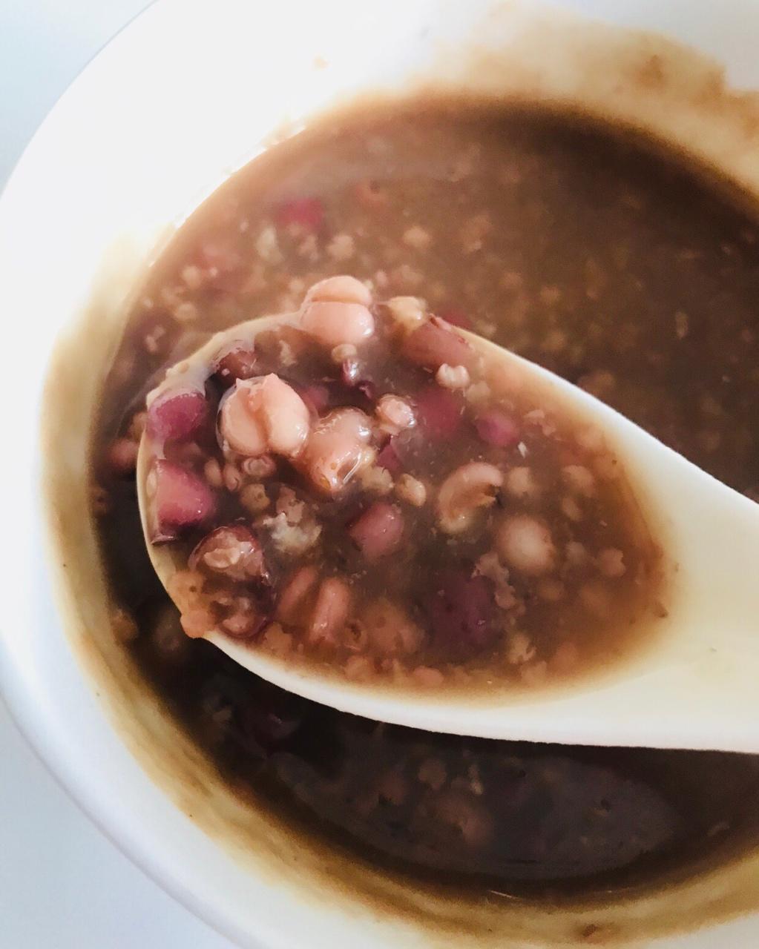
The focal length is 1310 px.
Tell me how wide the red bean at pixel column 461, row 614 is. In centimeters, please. about 0.8 centimetres
